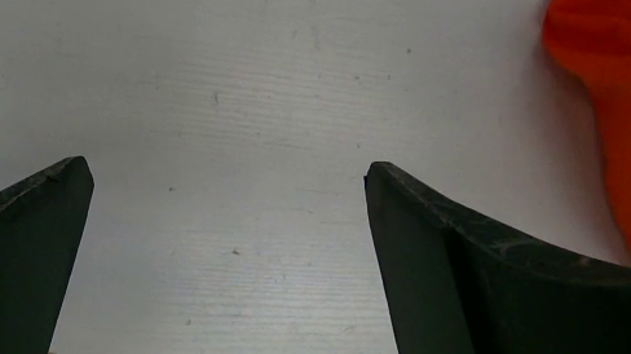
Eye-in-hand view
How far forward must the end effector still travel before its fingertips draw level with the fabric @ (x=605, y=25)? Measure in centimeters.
About 13.7 cm.
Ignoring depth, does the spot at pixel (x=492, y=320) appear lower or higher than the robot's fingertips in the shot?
Lower.
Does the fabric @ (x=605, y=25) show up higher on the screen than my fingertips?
Yes.
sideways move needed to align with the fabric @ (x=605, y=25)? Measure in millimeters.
Right by 207 mm.
